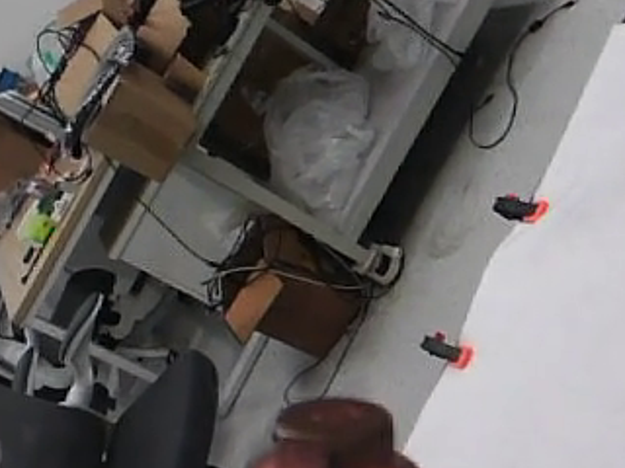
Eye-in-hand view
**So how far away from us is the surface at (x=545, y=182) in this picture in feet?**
Around 2.5 feet

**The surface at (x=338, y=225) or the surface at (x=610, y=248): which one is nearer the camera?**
The surface at (x=610, y=248)

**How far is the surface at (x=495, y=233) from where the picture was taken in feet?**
Around 7.6 feet

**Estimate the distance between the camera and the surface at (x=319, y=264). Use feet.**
Around 8.8 feet

